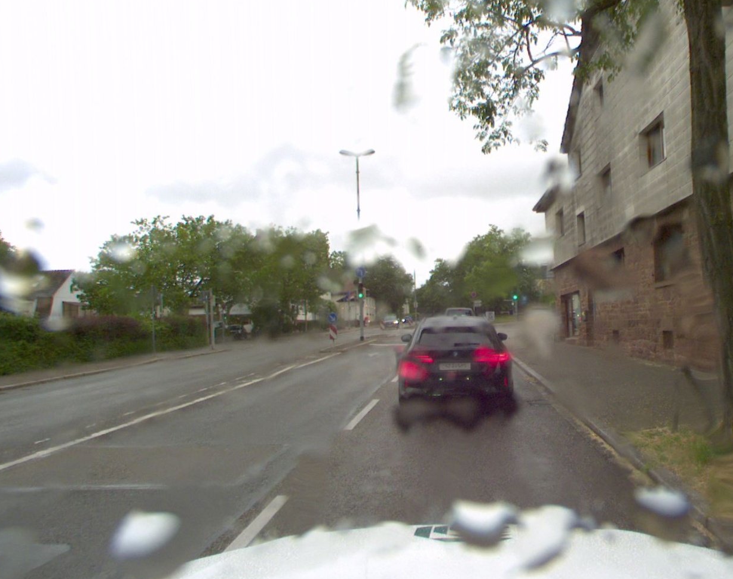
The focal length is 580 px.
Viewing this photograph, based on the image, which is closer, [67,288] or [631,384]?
[631,384]

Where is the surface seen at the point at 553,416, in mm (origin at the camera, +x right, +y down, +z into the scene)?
(2788, 1851, 8146)

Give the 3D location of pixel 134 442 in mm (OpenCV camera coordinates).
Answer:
(-2820, 1900, 7765)

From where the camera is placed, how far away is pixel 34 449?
7.35m

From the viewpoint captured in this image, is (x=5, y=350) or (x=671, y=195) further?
(x=5, y=350)

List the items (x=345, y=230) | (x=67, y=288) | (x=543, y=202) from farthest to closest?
(x=67, y=288) → (x=345, y=230) → (x=543, y=202)

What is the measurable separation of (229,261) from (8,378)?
37724mm

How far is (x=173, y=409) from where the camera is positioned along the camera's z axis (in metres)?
10.2

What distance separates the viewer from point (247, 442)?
7377 mm

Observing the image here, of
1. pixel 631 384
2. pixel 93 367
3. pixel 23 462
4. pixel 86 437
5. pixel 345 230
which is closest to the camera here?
pixel 23 462

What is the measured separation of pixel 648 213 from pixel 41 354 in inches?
815

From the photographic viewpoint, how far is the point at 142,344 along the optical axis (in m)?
29.3

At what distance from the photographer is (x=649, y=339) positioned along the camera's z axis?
13.8 metres

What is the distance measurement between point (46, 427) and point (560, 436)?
7315 mm

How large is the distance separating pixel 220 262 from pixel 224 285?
725 cm

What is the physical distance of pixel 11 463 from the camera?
6804mm

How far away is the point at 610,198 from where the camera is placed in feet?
52.9

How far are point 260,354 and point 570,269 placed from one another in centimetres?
1314

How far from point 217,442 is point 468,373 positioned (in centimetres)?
357

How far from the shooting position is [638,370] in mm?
11774

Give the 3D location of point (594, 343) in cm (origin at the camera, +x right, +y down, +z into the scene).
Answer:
(818, 189, 1953)

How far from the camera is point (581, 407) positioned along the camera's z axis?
327 inches
